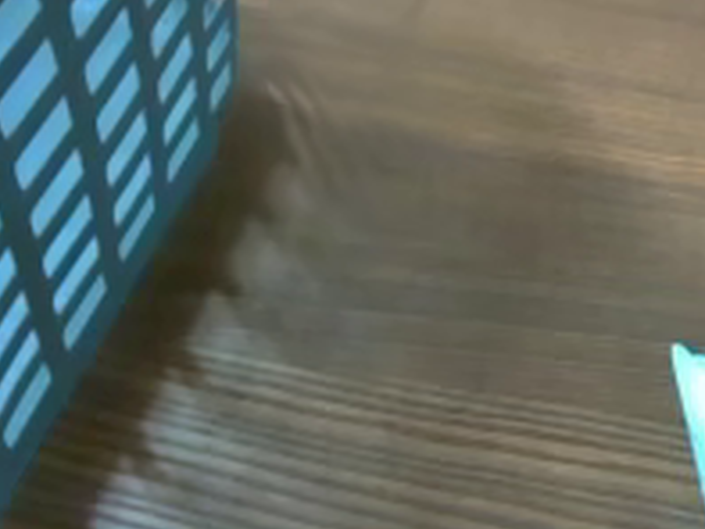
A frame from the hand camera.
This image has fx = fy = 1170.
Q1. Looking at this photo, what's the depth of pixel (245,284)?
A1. The camera is 47.9 centimeters from pixel (245,284).

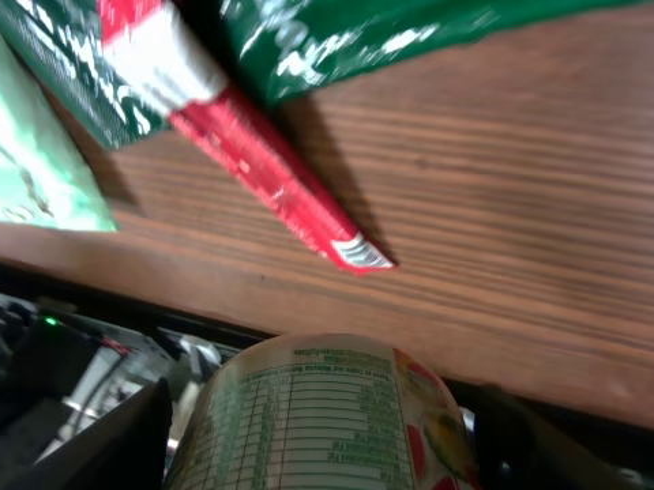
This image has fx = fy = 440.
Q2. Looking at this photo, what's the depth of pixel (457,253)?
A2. The camera is 18.7 centimeters from pixel (457,253).

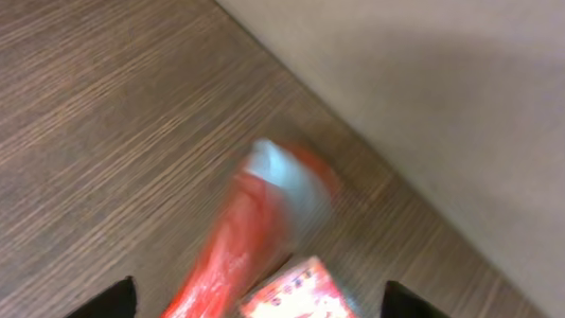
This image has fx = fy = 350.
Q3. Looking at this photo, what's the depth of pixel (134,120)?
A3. The camera is 23.3 centimeters from pixel (134,120).

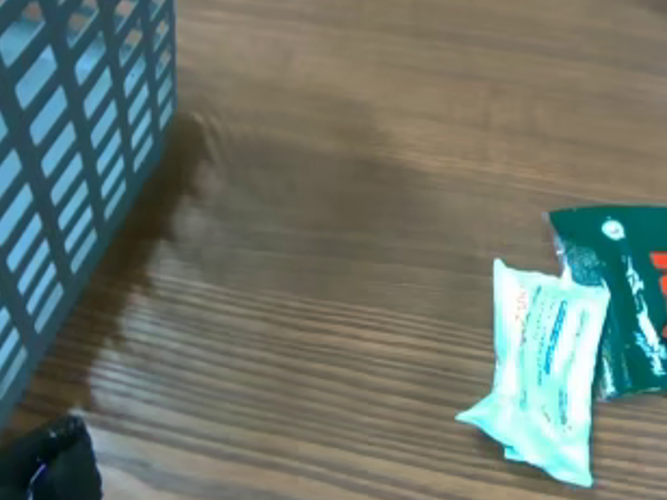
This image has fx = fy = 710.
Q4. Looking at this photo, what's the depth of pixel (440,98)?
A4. The camera is 54.6 centimeters from pixel (440,98).

